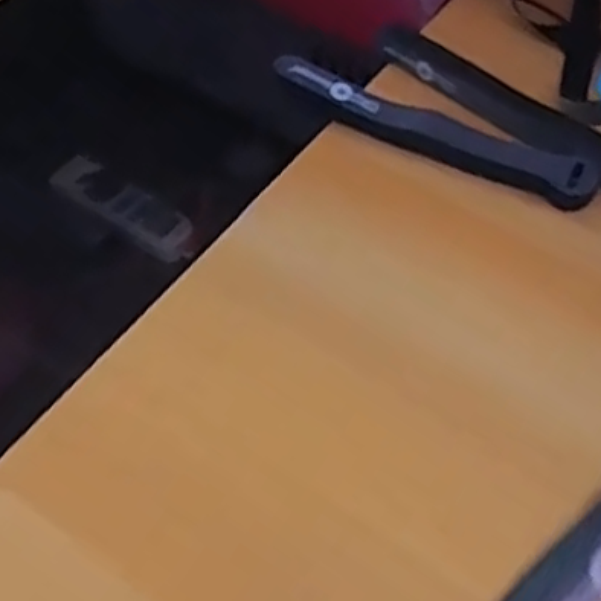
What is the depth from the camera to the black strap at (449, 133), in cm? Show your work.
Opposite edges: (279, 77), (597, 192)
Actual span parallel to the image plane ≈ 19.6 cm
Span in pixels = √((597 − 279)² + (192 − 77)²) = 338 px
Focal length ≈ 950 px
Distance = focal length × actual span / span in pixels = 950 × 19.6 / 338 = 55.1 cm
